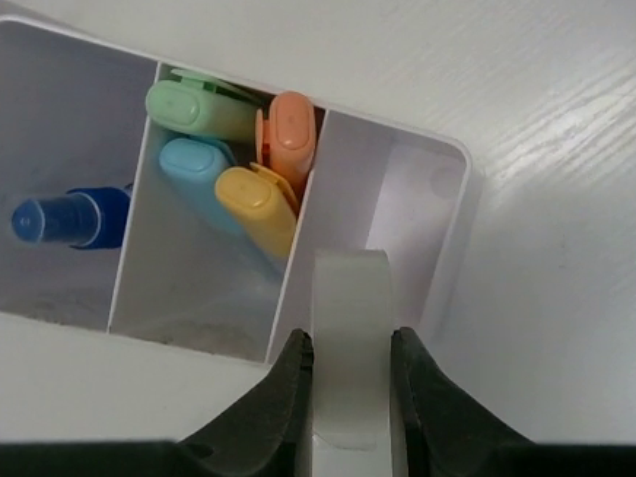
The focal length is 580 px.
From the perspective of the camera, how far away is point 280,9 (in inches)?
11.34

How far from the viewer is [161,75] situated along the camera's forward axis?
18.4cm

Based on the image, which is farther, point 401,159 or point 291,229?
point 401,159

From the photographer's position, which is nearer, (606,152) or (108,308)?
(108,308)

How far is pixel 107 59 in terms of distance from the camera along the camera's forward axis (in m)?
0.195

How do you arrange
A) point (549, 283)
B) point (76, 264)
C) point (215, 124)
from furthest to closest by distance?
point (549, 283)
point (76, 264)
point (215, 124)

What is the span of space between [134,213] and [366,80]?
0.135 meters

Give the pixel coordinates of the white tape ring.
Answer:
(352, 289)

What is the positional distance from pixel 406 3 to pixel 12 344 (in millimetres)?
307

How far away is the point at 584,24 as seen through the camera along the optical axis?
23.8 centimetres

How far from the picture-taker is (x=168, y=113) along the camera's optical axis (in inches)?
6.84

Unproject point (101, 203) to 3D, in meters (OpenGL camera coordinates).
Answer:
(-0.074, 0.012, -0.202)

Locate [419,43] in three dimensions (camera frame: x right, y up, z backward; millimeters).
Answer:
(47, 90, -265)

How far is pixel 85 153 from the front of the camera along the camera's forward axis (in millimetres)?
220

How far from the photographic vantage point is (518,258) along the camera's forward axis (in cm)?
25.4

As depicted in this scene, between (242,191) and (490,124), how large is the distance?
0.132 m

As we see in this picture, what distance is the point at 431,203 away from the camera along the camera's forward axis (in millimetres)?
263

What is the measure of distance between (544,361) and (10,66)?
237 mm
